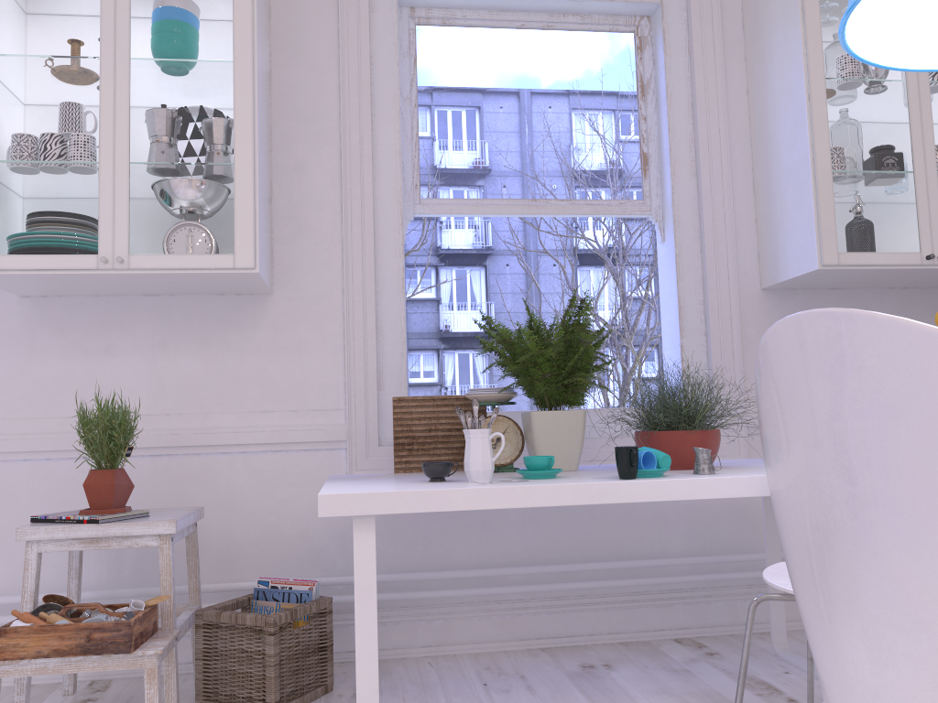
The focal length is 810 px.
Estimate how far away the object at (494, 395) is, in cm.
247.8
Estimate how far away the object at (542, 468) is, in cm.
207.7
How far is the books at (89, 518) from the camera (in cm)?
224.2
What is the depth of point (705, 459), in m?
2.001
